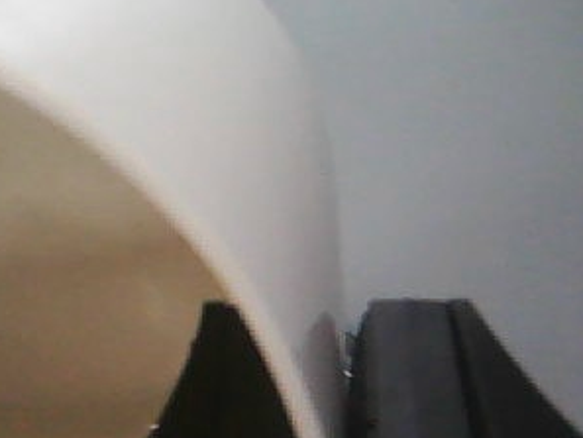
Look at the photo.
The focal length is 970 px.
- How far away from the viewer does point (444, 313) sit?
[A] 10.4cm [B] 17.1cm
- A
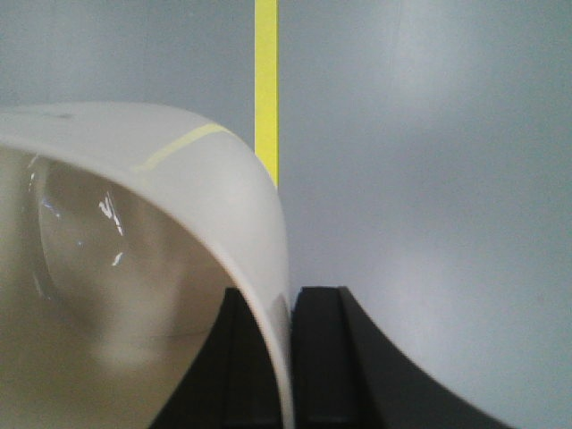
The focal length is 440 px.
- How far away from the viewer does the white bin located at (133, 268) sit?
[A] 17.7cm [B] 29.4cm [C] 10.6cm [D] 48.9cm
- A
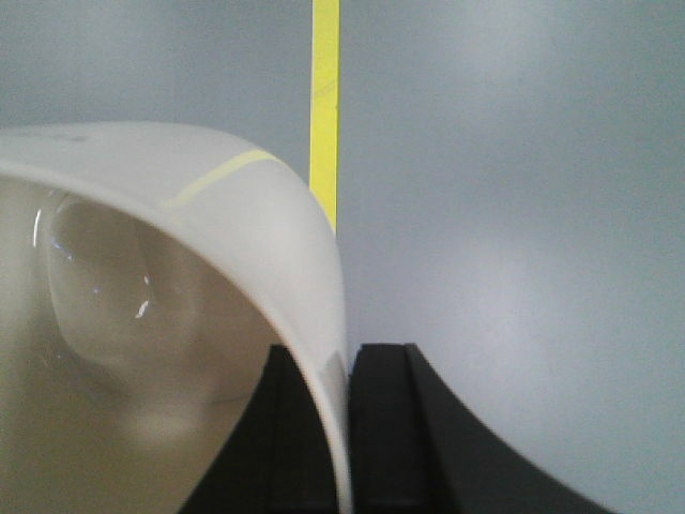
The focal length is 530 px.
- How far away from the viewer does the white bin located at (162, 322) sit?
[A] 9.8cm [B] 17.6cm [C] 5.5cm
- B
